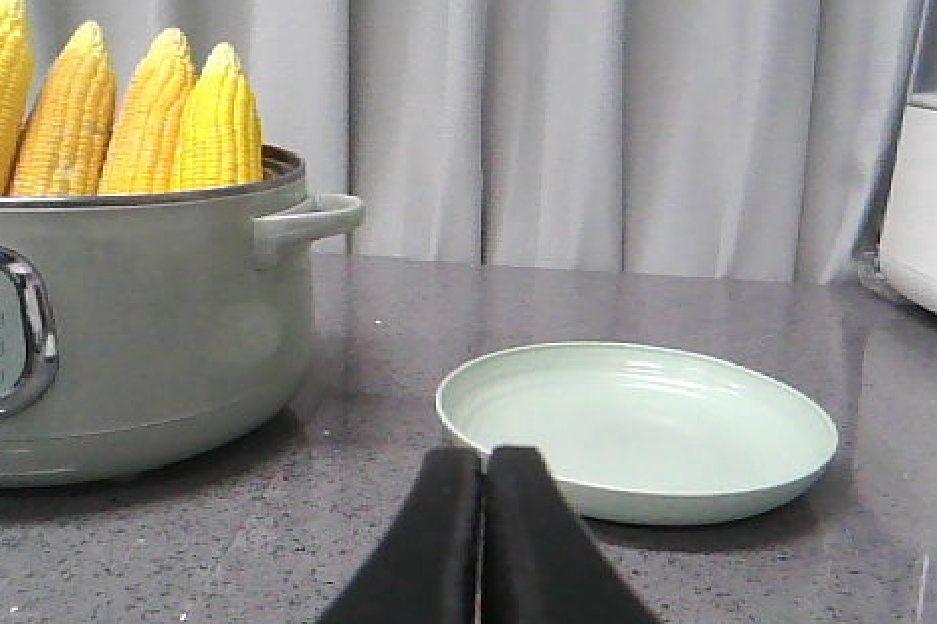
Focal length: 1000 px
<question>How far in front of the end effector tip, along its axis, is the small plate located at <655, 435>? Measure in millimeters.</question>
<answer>358 mm</answer>
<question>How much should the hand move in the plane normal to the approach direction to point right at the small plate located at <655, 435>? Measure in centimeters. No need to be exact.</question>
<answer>9 cm right, 20 cm down</answer>
